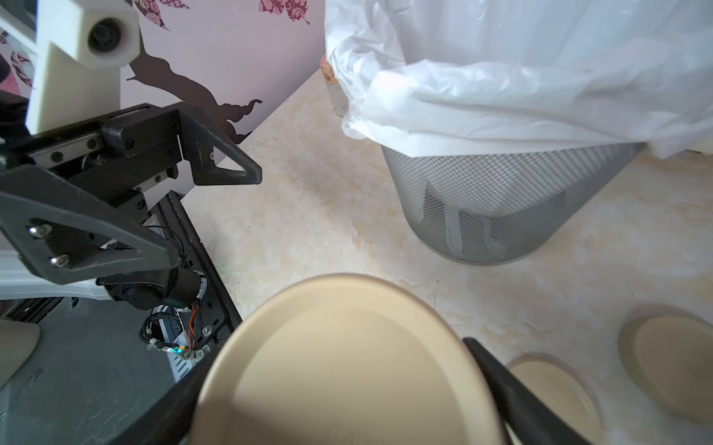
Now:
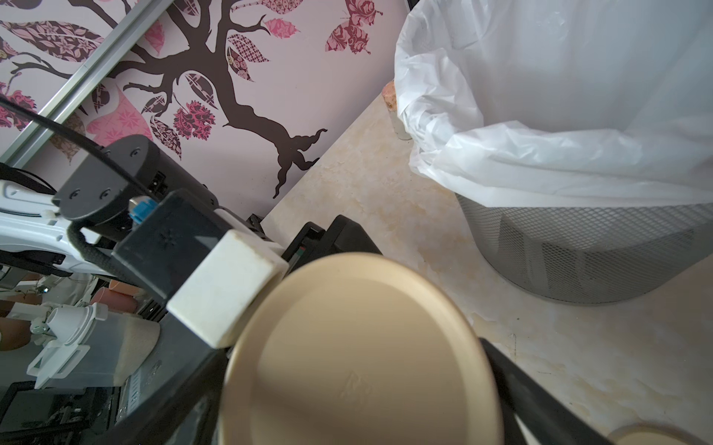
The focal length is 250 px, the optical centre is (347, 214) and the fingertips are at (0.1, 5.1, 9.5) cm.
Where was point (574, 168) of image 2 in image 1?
[485, 102]
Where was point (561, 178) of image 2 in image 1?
[474, 119]
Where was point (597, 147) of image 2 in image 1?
[504, 77]
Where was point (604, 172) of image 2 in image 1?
[509, 108]
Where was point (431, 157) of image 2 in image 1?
[360, 105]
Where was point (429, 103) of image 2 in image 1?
[358, 45]
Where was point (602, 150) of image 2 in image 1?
[509, 80]
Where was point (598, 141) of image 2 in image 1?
[505, 71]
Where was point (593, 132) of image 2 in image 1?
[502, 63]
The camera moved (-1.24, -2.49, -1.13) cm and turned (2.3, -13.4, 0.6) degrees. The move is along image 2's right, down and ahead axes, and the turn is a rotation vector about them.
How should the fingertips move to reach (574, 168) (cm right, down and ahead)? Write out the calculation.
Match in image 1: (485, 102)
Lens distortion: small
With the camera's turn undone = (485, 102) rotated by (-2.3, 13.4, -0.6) degrees = (569, 93)
Shift in y = 93 − 168 = -75 px
Pixels from centre = 93 − 214 = -121 px
Depth = (focal length × move down − pixels from centre × move ahead) ÷ shift = (250 × (-2.49) − (-121) × (-1.13)) ÷ (-75) = (-622.5 − 136.73) ÷ (-75) = -759.23 ÷ (-75) = 10.1 cm
Right of the camera ≈ 9.2 cm
Down from the camera ≈ -1.7 cm
Offset = (right, down, depth) − fingertips = (9.2, -1.7, 10.1) − (0.1, 5.1, 9.5) = (9.1, -6.8, 0.6) cm
If I closed now, would that point be between the fingertips? no
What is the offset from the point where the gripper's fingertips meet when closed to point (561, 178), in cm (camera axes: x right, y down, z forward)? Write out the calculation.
Match in image 1: (474, 119)
Lens distortion: small
With the camera's turn undone = (474, 119) rotated by (-2.3, 13.4, -0.6) degrees = (555, 114)
Shift in y = 114 − 178 = -64 px
Pixels from centre = 114 − 214 = -100 px
Depth = (focal length × move down − pixels from centre × move ahead) ÷ shift = (250 × (-2.49) − (-100) × (-1.13)) ÷ (-64) = (-622.5 − 113) ÷ (-64) = -735.5 ÷ (-64) = 11.5 cm
Right of the camera ≈ 9.9 cm
Down from the camera ≈ -1.5 cm
Offset = (right, down, depth) − fingertips = (9.9, -1.5, 11.5) − (0.1, 5.1, 9.5) = (9.8, -6.6, 2.0) cm
If I closed now, would that point be between the fingertips? no
